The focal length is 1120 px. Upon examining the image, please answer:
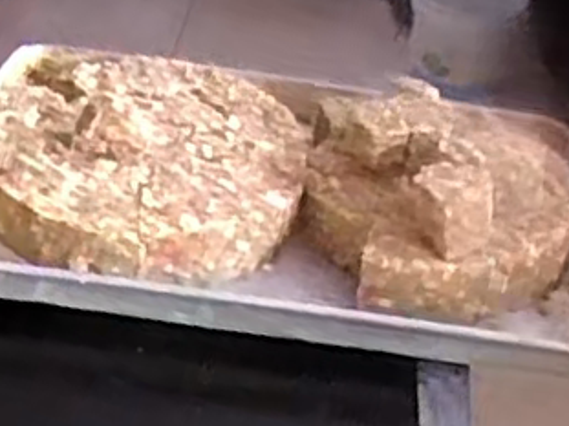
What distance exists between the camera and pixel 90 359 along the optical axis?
91.4cm

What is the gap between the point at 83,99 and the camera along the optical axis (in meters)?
1.090

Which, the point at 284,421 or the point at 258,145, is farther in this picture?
the point at 258,145

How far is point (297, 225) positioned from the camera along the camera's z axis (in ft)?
3.317

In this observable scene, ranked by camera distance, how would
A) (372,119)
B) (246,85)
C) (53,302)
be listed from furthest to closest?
(246,85), (372,119), (53,302)

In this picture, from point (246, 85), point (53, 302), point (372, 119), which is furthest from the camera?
point (246, 85)

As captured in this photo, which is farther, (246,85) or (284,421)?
(246,85)

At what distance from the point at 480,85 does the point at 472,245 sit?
1.830 m

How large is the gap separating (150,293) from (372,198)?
9.50 inches

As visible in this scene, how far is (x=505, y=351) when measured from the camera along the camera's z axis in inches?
35.08

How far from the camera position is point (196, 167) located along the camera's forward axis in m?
1.016

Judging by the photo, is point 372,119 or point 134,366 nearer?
point 134,366

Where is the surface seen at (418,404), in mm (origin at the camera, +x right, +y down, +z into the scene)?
(109, 156, 912)

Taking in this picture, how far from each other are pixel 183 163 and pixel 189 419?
0.242 meters

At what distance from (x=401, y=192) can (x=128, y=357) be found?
0.289m

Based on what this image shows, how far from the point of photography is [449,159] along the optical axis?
973 mm

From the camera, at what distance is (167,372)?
0.920m

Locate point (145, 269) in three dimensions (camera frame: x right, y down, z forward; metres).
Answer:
(-0.116, 0.047, 0.935)

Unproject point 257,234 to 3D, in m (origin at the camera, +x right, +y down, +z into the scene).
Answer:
(-0.024, 0.019, 0.974)

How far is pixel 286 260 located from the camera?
3.301ft

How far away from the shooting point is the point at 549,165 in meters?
1.034

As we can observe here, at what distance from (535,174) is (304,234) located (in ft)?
0.709

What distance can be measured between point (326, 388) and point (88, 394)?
0.193 metres
